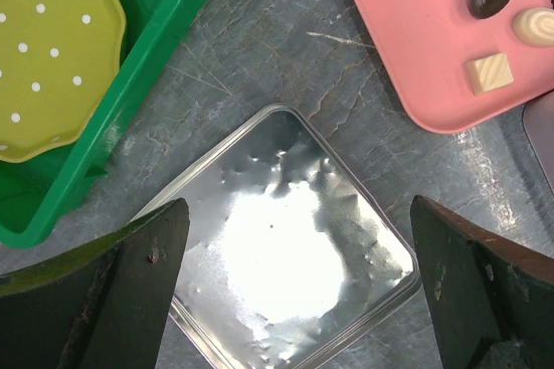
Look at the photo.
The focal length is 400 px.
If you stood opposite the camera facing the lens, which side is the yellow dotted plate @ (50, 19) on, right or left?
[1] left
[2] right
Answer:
2
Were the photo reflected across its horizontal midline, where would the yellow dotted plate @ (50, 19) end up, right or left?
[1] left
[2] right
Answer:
1
